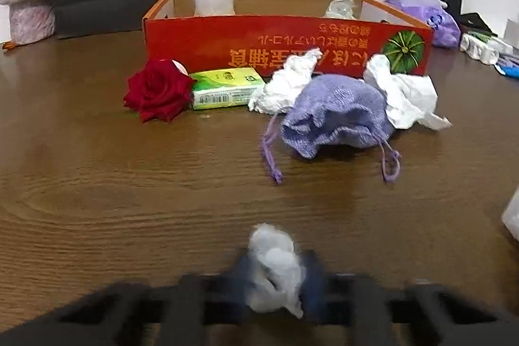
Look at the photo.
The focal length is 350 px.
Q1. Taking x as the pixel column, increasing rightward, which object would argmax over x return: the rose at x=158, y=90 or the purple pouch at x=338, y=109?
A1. the purple pouch

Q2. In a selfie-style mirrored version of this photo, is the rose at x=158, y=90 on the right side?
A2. yes

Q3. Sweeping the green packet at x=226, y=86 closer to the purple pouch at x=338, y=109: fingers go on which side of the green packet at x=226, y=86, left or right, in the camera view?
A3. left

